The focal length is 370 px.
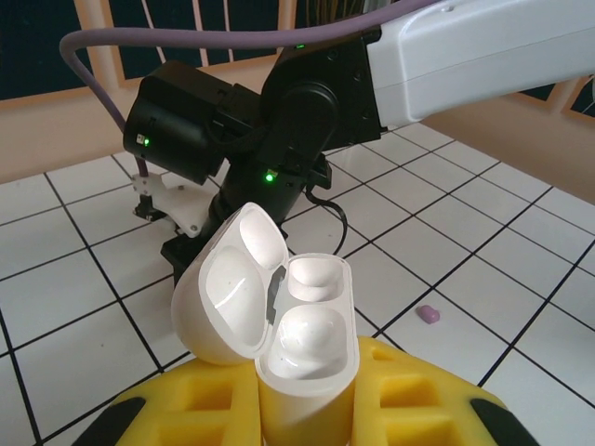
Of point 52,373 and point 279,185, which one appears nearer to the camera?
point 279,185

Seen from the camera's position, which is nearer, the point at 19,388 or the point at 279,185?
the point at 279,185

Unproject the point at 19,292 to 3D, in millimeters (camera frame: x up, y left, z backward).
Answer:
(-72, 296, -390)

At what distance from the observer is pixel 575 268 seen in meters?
0.49

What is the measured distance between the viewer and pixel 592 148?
64.5 centimetres

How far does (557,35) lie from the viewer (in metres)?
0.18

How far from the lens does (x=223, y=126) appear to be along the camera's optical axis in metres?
0.23

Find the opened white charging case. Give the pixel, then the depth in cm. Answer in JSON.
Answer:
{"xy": [307, 339], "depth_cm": 8.2}

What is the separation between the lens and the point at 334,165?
641 millimetres

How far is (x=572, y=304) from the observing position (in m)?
0.44

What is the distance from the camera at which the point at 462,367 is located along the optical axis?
14.40 inches

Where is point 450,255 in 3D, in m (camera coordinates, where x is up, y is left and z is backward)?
(-0.040, -0.208, -0.493)

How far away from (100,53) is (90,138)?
13.2cm

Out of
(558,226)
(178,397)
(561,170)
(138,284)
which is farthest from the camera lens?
(561,170)

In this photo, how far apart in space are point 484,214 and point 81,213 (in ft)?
1.94

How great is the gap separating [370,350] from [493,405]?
26 millimetres

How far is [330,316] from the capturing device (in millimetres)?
87
